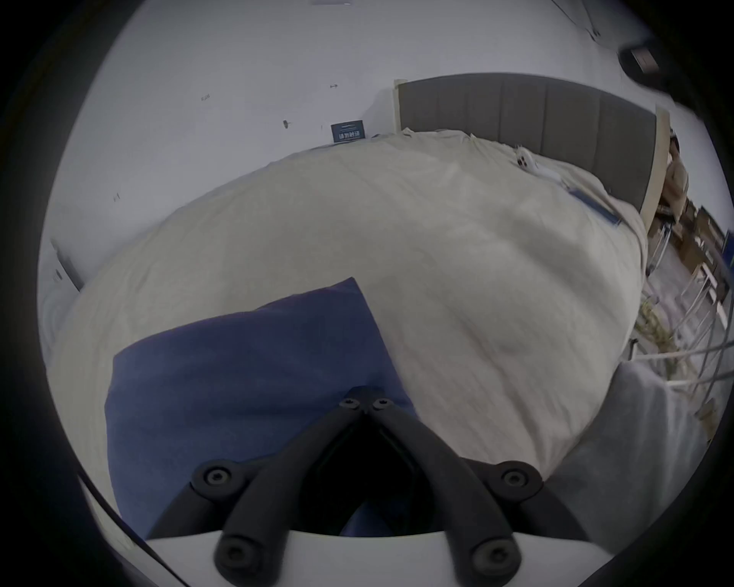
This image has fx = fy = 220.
* **the spot at pixel <261, 317> z-depth:** 0.14 metres.
* **the spot at pixel <465, 349> z distance from camera:** 0.13 metres.
* **depth to the spot at pixel <380, 108>:** 0.88 metres.
* **camera range to the spot at pixel <326, 240>:** 0.23 metres.
* **distance camera to the spot at pixel <273, 250>:** 0.23 metres.
* **the spot at pixel <450, 256> or the spot at pixel <257, 348> farther away:** The spot at pixel <450, 256>.
